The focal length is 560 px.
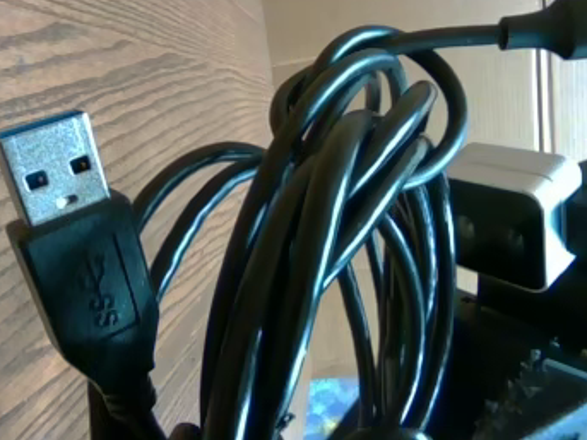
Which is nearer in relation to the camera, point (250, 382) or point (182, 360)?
point (250, 382)

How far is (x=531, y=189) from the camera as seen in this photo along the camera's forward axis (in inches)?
6.84

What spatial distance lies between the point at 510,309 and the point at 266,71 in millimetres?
756

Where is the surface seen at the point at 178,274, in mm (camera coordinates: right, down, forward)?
(-74, 35, 352)

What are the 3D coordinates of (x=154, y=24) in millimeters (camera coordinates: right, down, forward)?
(-92, -129, 369)

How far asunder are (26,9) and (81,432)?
0.167 meters

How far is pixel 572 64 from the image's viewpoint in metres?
0.935

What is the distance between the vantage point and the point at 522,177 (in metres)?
0.180

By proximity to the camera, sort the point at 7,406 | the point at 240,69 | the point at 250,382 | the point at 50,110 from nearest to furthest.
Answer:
the point at 250,382 → the point at 7,406 → the point at 50,110 → the point at 240,69

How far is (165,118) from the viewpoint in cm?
36.5

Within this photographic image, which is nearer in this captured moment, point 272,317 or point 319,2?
point 272,317

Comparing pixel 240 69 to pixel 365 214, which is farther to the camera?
pixel 240 69

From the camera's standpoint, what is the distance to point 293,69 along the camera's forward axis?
38.07 inches

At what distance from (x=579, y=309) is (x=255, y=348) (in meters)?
0.149

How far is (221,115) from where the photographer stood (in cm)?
53.3

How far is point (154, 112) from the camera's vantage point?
13.66 inches

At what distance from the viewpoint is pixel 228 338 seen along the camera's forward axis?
81 mm

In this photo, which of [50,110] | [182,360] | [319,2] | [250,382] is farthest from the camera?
[319,2]

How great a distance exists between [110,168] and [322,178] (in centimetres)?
20.5

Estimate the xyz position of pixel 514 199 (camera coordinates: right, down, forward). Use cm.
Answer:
(6.6, -0.6, 17.7)

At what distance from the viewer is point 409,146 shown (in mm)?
102

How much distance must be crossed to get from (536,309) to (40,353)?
0.579 feet

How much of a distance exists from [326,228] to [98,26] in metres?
0.239
